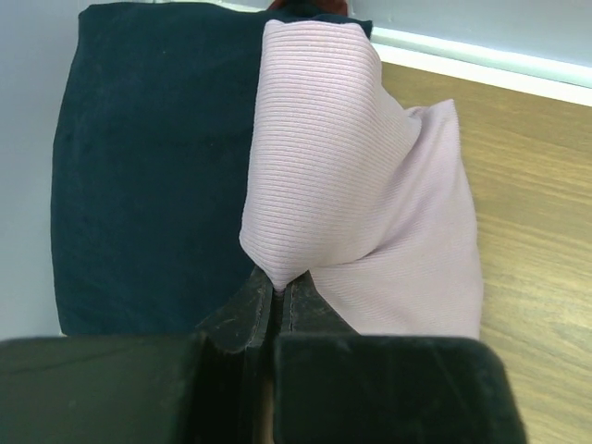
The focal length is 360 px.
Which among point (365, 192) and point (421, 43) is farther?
point (421, 43)

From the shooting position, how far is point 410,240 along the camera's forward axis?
16.8 cm

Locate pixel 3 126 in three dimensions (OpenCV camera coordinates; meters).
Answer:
(-0.220, -0.075, 0.267)

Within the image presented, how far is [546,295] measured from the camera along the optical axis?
23.0cm

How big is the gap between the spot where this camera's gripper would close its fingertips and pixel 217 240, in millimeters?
102

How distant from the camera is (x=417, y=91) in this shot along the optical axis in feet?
0.834

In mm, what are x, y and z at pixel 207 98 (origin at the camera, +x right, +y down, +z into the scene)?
(-55, -78, 218)

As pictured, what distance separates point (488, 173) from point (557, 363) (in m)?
0.129

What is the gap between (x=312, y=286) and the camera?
0.109m

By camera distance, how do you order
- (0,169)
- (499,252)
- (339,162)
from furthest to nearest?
1. (0,169)
2. (499,252)
3. (339,162)

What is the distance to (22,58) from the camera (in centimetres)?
26.4

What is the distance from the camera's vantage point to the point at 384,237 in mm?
162

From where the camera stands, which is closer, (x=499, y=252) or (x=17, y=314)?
(x=499, y=252)

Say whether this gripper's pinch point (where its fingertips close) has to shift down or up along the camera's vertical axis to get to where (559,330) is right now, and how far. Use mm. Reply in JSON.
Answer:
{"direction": "down", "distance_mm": 50}

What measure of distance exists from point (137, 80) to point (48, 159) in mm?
138

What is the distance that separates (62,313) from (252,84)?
23.7cm

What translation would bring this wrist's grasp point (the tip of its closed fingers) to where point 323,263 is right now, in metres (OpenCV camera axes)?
(0.015, -0.003, -0.018)

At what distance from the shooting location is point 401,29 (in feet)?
0.829

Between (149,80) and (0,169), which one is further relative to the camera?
(0,169)

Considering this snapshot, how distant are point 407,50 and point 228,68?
13.0cm

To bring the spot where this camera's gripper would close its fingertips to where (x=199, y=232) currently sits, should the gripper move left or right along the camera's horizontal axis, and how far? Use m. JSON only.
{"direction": "left", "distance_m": 0.060}

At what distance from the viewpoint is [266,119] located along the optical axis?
11.0 centimetres

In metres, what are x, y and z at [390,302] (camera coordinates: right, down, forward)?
(0.043, 0.035, 0.169)

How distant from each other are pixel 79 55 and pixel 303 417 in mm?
309

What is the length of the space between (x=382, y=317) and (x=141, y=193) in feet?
0.574

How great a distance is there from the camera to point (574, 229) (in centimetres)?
22.6

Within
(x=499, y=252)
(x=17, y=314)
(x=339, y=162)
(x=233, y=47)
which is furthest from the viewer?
(x=17, y=314)
